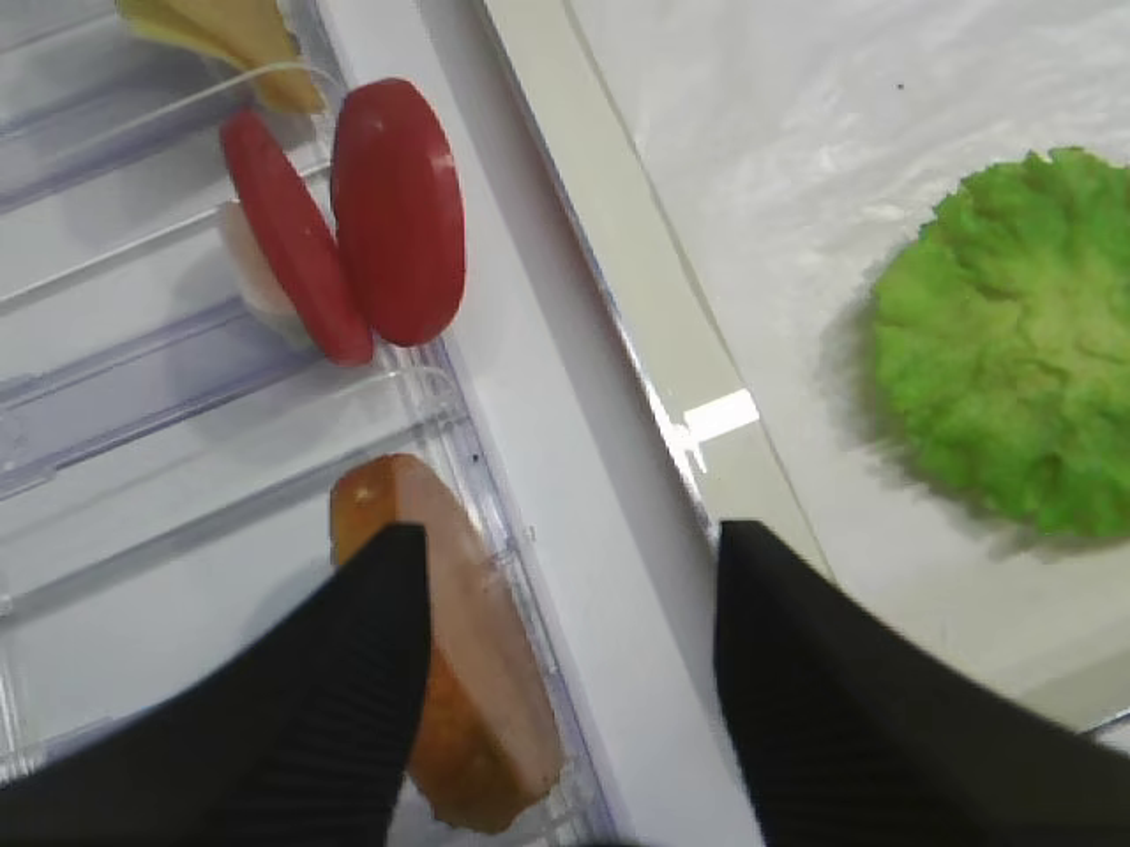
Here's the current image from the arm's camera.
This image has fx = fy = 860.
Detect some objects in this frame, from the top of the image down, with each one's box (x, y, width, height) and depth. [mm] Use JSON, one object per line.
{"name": "clear plastic organizer", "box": [0, 0, 344, 302], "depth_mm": 342}
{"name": "white tray", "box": [487, 0, 643, 729], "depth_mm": 309}
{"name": "clear plastic organizer", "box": [0, 2, 609, 843], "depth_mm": 304}
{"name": "red toy tomato slice", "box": [332, 79, 134, 267], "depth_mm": 250}
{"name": "red toy tomato slice", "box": [221, 111, 153, 254], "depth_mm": 242}
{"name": "green toy lettuce", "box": [874, 148, 256, 390], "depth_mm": 266}

